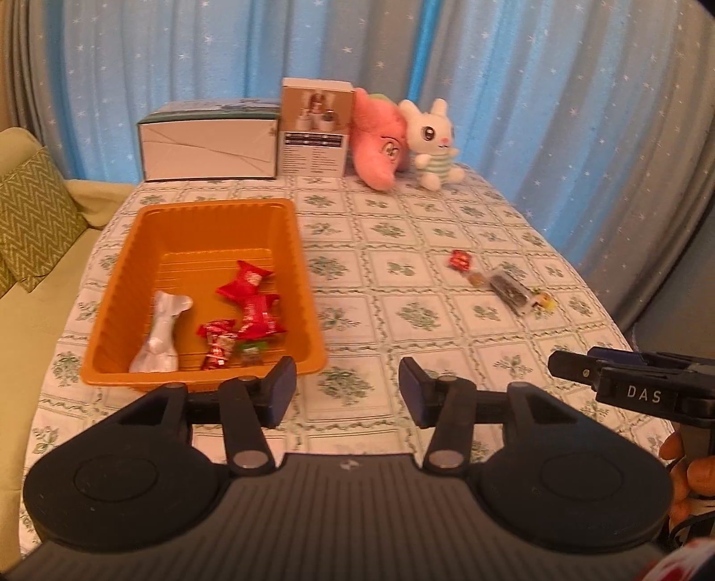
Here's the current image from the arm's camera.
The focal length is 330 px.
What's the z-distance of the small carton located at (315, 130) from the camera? The camera is 58.6 centimetres from the small carton located at (315, 130).
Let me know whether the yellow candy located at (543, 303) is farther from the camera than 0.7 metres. no
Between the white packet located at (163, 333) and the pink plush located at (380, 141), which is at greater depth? That would be the pink plush.
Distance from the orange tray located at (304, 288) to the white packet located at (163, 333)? Just about 15.3 centimetres.
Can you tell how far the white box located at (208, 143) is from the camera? The white box located at (208, 143) sits about 54.3 centimetres away.
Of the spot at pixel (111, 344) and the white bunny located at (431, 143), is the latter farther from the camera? yes
